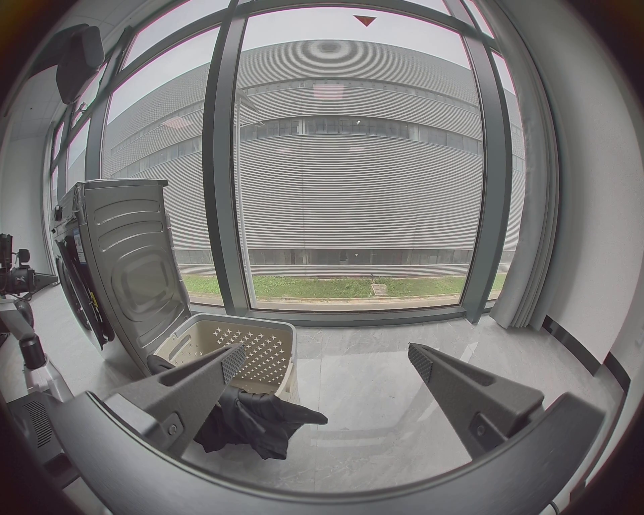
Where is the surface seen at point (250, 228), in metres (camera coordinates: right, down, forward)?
(-0.374, -0.155, 0.861)

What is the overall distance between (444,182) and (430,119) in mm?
333

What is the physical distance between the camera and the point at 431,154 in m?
0.714

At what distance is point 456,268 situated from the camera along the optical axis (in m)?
0.918

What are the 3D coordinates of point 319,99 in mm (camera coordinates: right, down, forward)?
(-17, -737, 635)

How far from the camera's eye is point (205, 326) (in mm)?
500

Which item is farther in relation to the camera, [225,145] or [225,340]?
[225,145]

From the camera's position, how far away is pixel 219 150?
0.642 metres

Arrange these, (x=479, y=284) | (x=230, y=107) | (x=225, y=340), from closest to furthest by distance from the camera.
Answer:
(x=225, y=340) < (x=230, y=107) < (x=479, y=284)

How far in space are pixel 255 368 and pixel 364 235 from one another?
2.494 feet

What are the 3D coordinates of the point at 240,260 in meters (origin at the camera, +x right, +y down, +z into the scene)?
(-0.455, 0.013, 0.912)

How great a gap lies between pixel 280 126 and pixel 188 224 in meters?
0.736

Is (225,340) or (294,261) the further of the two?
(294,261)

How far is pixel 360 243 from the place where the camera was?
0.878 m

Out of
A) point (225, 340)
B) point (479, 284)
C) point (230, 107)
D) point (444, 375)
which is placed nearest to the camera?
point (444, 375)

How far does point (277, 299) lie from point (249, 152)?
0.807 m

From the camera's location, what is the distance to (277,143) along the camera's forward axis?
2.349 ft

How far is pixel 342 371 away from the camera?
67.1cm

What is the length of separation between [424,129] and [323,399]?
50.51 inches

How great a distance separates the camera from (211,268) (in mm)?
933

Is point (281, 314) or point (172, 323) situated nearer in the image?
point (172, 323)

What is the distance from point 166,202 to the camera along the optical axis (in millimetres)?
805

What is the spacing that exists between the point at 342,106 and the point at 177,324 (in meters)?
1.250
